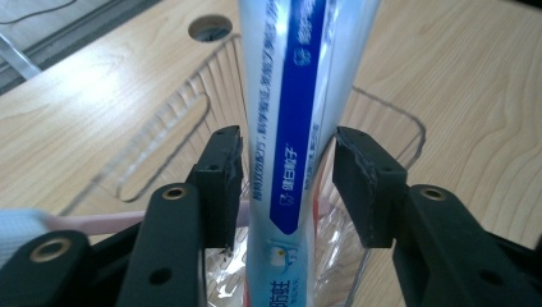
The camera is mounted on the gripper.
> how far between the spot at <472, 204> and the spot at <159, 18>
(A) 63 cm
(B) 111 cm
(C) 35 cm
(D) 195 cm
C
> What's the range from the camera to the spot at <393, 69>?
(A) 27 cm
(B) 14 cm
A
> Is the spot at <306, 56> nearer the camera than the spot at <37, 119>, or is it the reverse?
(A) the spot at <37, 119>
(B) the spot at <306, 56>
B
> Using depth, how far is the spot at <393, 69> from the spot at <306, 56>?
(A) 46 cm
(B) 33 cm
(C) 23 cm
C
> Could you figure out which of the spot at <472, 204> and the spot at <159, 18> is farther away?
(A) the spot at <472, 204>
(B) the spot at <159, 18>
B
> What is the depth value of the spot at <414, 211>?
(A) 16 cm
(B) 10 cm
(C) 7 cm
C
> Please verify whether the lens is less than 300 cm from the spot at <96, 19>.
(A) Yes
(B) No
A
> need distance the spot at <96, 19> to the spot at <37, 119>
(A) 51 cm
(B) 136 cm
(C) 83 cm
B
